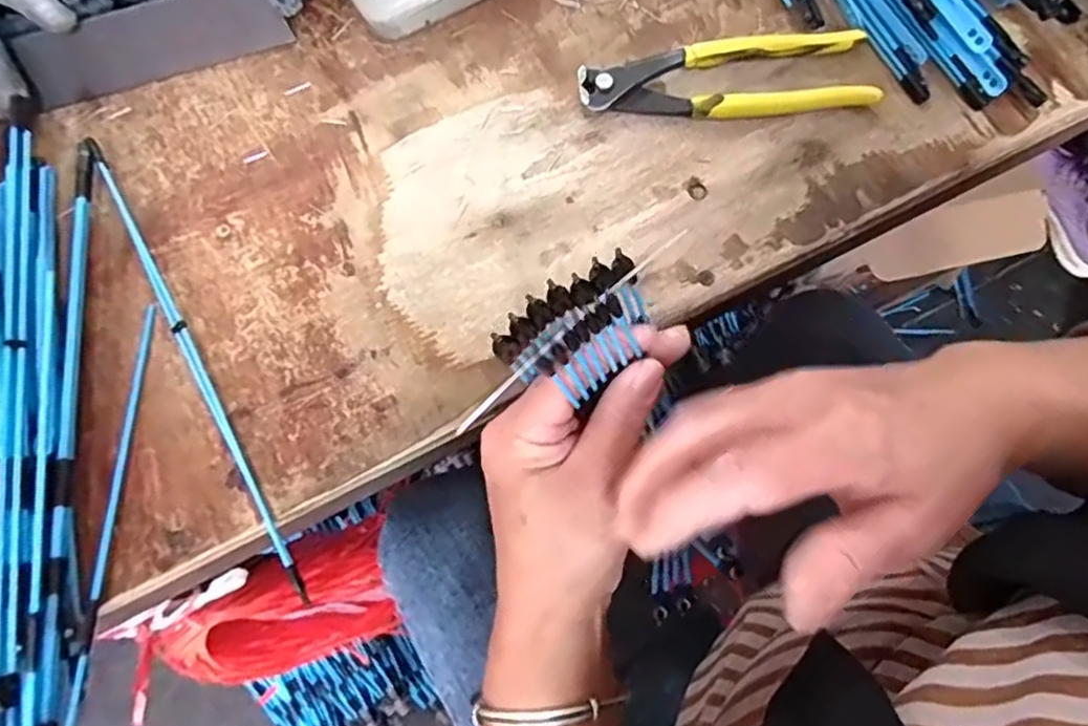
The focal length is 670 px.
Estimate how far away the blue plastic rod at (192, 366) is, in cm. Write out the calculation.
Edge pixels: (85, 139), (305, 595)
Actual size parallel to the image plane ≈ 24.3 cm
Size in the image = sqrt((305 - 85)^2 + (595 - 139)^2) = 506 px
Depth = focal length * actual size / size in the image = 670 * 24.3 / 506 = 32.2 cm
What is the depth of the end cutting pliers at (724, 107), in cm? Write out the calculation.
Edge pixels: (588, 111), (874, 86)
Actual size parallel to the image plane ≈ 16.0 cm
Size in the image = sqrt((874 - 588)^2 + (111 - 86)^2) = 287 px
Depth = focal length * actual size / size in the image = 670 * 16.0 / 287 = 37.4 cm
